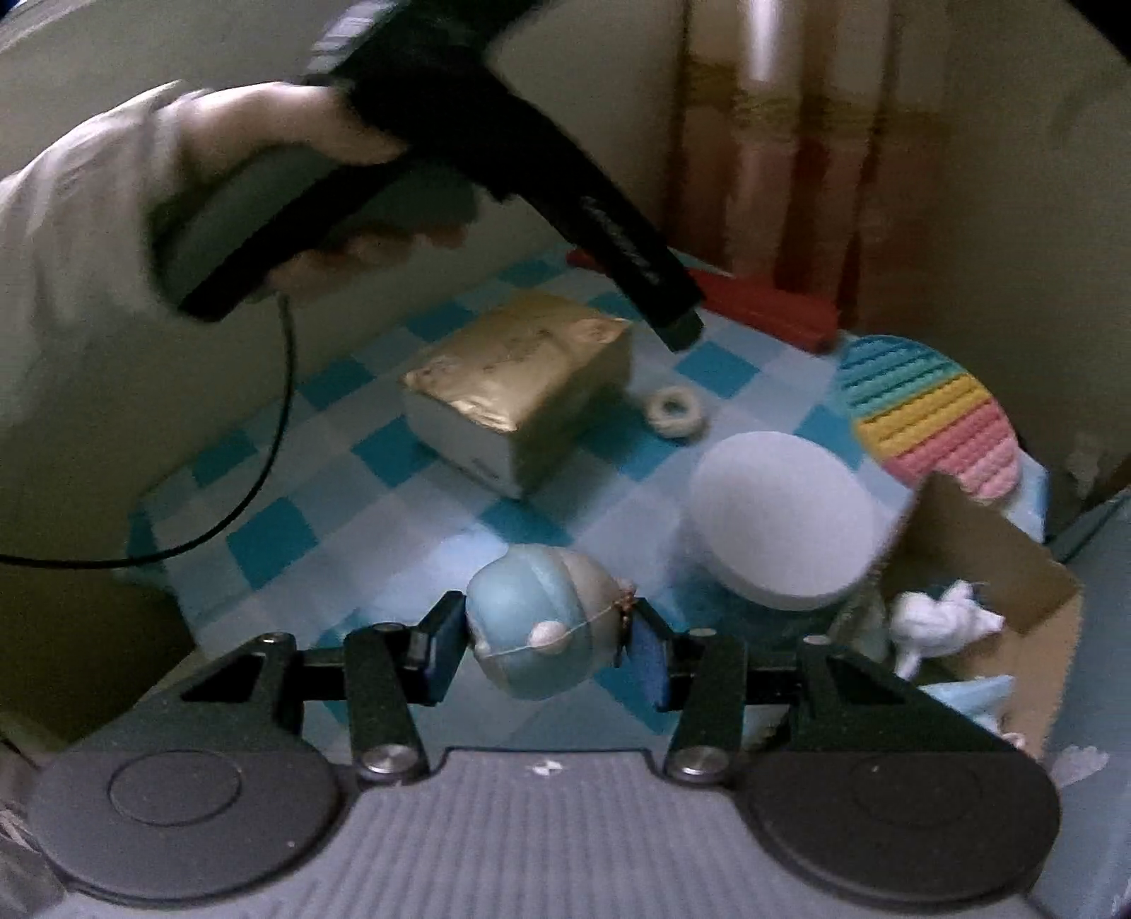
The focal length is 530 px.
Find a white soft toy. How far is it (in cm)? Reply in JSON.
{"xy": [928, 626], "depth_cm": 20.4}
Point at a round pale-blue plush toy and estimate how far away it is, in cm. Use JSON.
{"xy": [543, 607], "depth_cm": 13.1}
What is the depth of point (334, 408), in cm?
37.8
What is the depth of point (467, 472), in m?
0.33
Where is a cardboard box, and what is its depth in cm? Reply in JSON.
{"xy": [504, 394], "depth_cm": 29.1}
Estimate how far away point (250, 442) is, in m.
0.36
